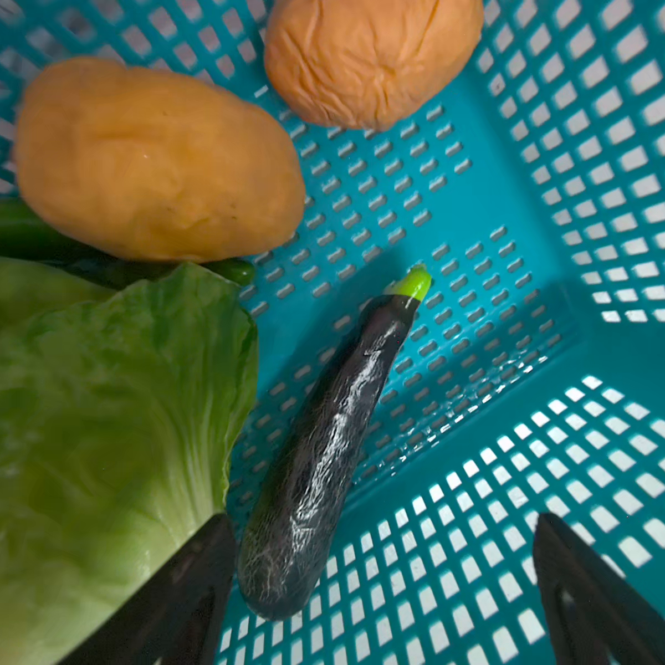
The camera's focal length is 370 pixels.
Question: Any idea how wide the dark purple eggplant located at 327,449 is? Reply in plain English.
Answer: Something like 3.4 cm.

Question: From the camera's point of view, which is nearer: the green-white cabbage located at 39,431 or the green cucumber located at 5,230? Reply in plain English.
Answer: The green-white cabbage is nearer.

Question: Estimate depth: the dark purple eggplant located at 327,449. Reply in plain English.
Answer: I'd say 16.5 cm.

Question: Tell me how far it is between the dark purple eggplant located at 327,449 and the green-white cabbage located at 39,431. Reply in plain English.
Answer: Somewhere around 9.7 cm.

